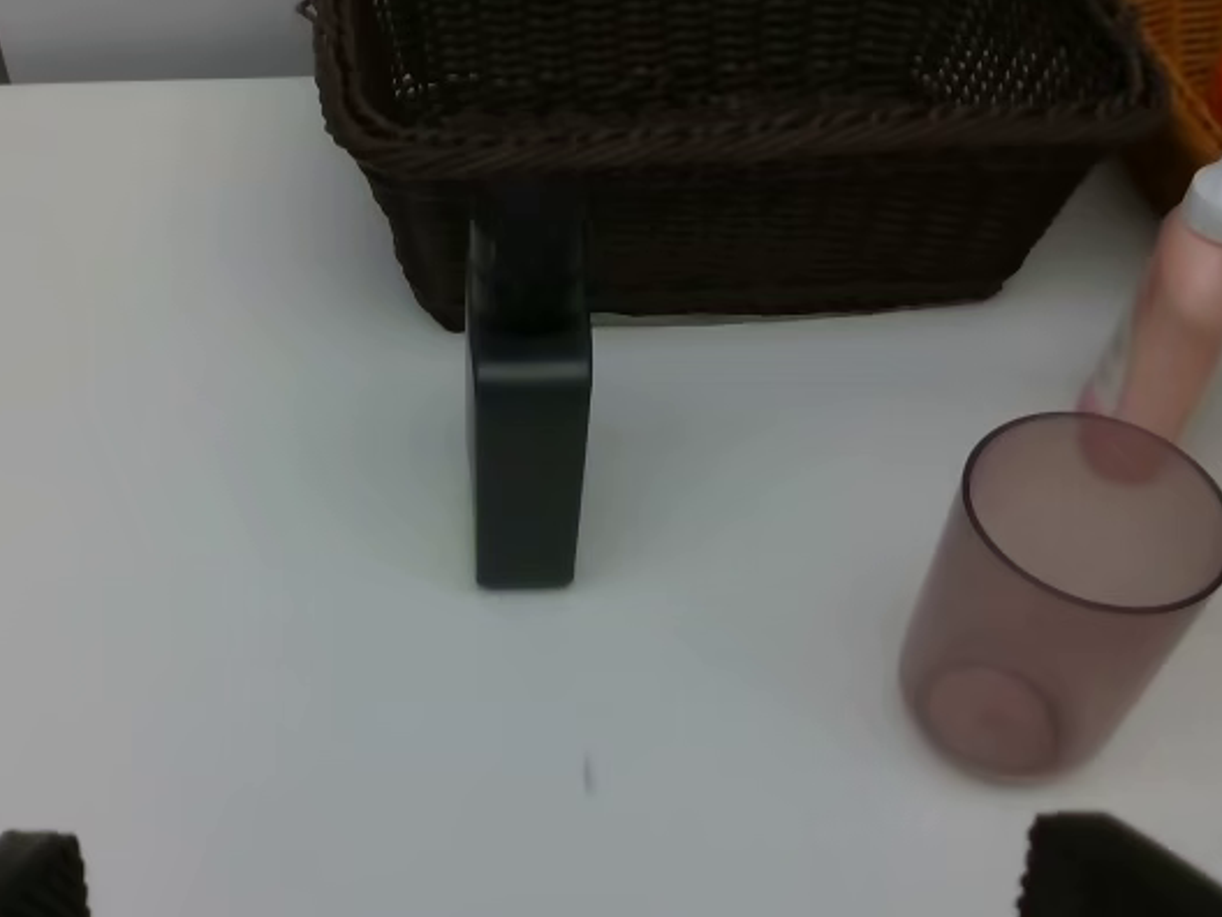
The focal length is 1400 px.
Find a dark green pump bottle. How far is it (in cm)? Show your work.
Pixel: (528, 434)
Edge pixels: (470, 386), (591, 386)
Apparent size = 591 − 470 = 121 px
Real size ≈ 3.4 cm
Distance = focal length × real size / apparent size = 1400 × 3.4 / 121 = 39.3 cm
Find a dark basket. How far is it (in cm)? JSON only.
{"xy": [732, 126], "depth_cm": 46.9}
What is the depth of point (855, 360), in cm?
54.2
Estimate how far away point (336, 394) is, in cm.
52.0
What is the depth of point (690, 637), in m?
0.46
